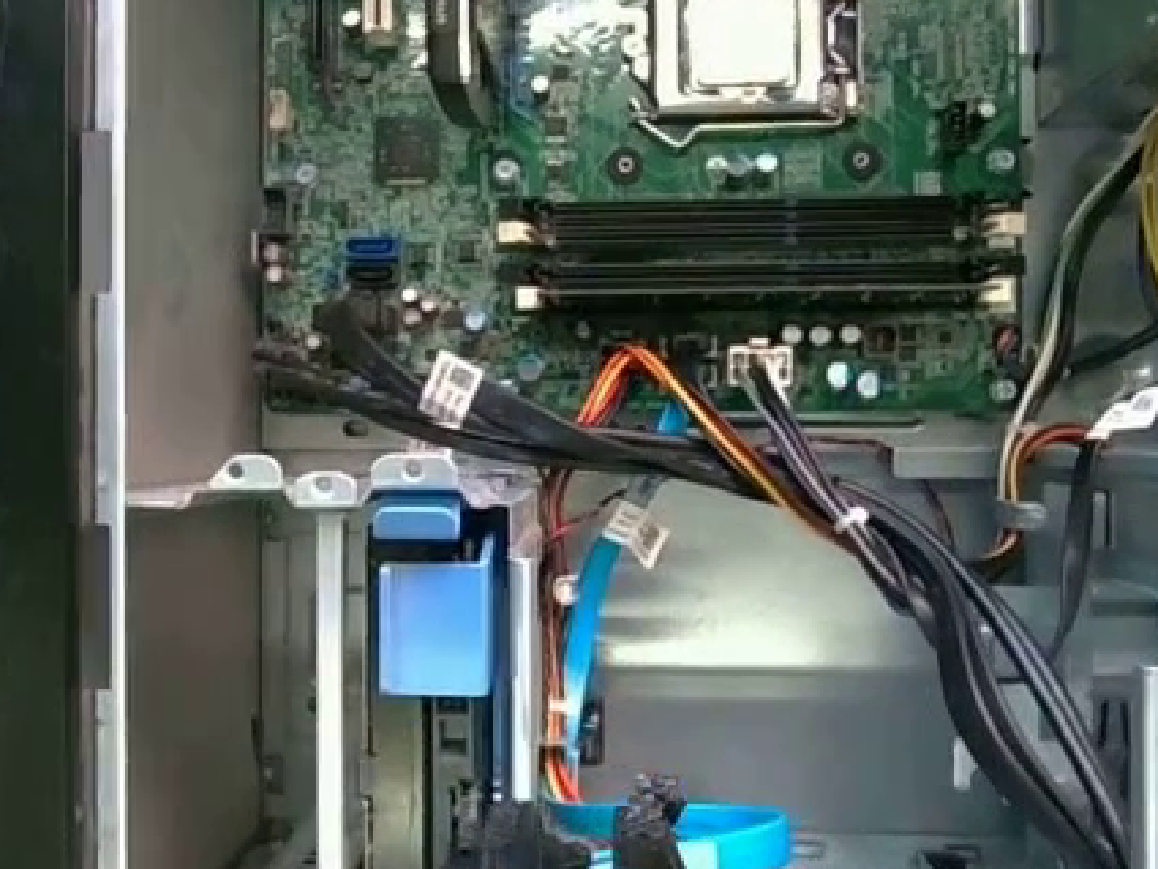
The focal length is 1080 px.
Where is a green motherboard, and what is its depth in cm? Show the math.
Position in the image: (641, 44)
Endpoints: (268, 88), (1020, 88)
Apparent size = 1020 - 268 = 752 px
Physical size ~ 24.3 cm
Depth = focal length * physical size / apparent size = 1080 * 24.3 / 752 = 34.9 cm
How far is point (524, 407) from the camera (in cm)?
28.2
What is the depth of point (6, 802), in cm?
20.2
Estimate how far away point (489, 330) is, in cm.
35.1
